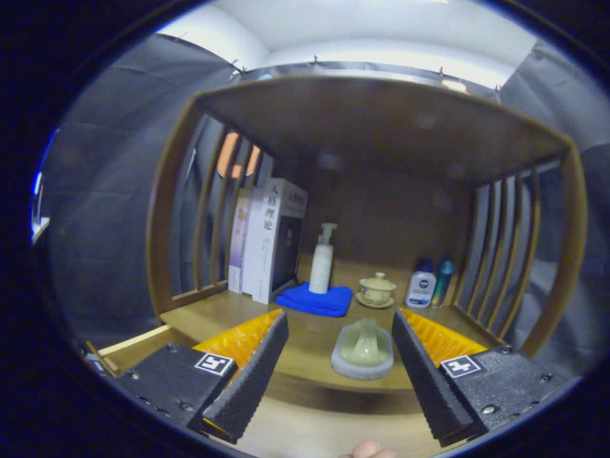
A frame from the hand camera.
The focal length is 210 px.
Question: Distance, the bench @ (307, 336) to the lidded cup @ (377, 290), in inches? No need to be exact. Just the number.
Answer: 8

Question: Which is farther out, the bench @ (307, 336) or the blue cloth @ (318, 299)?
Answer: blue cloth

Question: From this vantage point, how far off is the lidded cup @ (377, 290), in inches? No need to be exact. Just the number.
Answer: 15

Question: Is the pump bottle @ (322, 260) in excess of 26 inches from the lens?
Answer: no

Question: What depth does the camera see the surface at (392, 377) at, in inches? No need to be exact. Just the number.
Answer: 7

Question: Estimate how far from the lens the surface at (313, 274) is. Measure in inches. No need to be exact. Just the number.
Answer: 18

